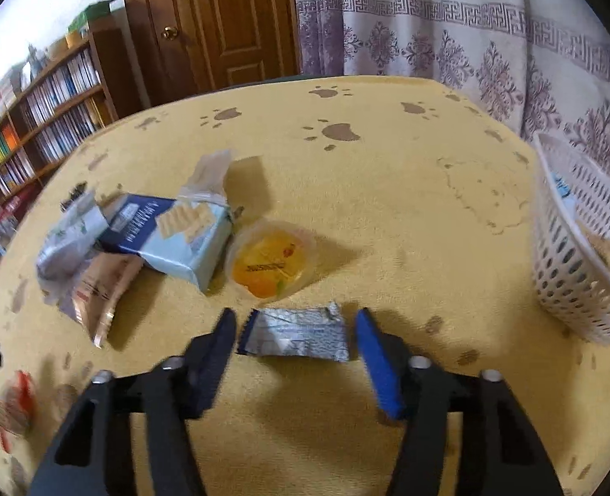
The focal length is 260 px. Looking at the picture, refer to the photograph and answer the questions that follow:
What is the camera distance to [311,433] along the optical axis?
0.301ft

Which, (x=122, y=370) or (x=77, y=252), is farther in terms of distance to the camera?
(x=77, y=252)

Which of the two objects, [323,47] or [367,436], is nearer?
[367,436]

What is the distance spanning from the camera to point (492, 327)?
0.371 ft

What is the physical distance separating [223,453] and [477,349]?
138 millimetres

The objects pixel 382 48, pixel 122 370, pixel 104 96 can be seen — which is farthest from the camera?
pixel 104 96

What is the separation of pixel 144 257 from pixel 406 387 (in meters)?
0.159

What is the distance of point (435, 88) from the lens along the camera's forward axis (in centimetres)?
36.6

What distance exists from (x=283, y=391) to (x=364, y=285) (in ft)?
0.232

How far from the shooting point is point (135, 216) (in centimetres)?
16.3

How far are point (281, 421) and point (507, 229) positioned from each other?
0.670ft

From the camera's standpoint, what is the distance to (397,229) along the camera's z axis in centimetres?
16.1

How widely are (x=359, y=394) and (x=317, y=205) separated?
0.125 meters

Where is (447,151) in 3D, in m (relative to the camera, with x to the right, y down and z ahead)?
(0.150, -0.101, 0.223)

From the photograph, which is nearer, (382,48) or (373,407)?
(373,407)

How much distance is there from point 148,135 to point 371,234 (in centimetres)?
34.6

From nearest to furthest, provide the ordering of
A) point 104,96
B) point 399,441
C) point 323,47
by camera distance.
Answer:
1. point 399,441
2. point 323,47
3. point 104,96

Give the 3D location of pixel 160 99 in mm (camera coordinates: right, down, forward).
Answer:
(-720, -755, 981)

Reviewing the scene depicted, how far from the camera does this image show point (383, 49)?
0.532 metres

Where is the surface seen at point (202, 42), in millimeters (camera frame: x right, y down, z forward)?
(-451, -932, 806)

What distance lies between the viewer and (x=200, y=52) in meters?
0.841

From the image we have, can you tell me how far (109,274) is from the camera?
0.129m

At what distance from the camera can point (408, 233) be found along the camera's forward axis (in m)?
0.159
